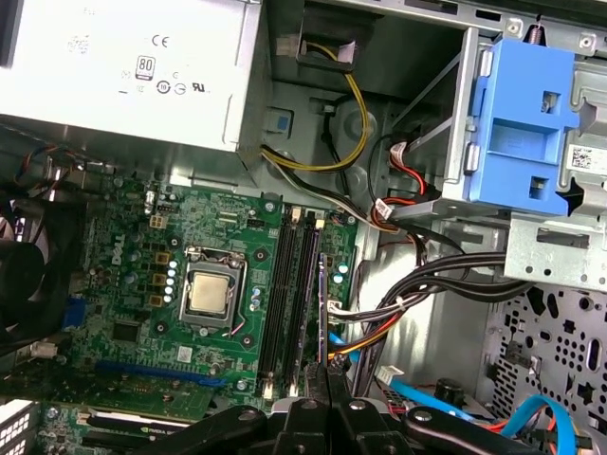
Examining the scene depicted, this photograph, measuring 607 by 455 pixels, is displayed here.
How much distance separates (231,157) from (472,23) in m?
0.141

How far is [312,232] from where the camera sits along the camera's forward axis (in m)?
0.325

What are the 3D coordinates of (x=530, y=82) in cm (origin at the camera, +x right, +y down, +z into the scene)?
(11.2, -7.4, 18.4)

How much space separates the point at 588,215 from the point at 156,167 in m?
0.290

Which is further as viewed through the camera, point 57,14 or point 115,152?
point 115,152

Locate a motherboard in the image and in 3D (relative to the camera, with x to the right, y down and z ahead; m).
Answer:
(103, 274), at (-0.171, 0.037, 0.319)

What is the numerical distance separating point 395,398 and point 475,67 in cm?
25.2

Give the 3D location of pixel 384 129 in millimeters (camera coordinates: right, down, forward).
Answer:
(74, -93, 341)

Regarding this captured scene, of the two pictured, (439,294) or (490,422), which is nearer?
(490,422)

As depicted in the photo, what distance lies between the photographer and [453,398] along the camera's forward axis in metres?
0.311

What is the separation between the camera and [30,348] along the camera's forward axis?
0.955ft

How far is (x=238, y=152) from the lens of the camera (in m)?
0.192

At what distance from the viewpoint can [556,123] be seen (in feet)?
0.601

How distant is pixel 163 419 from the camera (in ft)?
0.833

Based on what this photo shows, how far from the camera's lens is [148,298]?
324mm

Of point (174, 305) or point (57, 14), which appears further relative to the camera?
point (174, 305)

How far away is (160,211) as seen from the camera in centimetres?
32.5

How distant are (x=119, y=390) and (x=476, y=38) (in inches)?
12.77
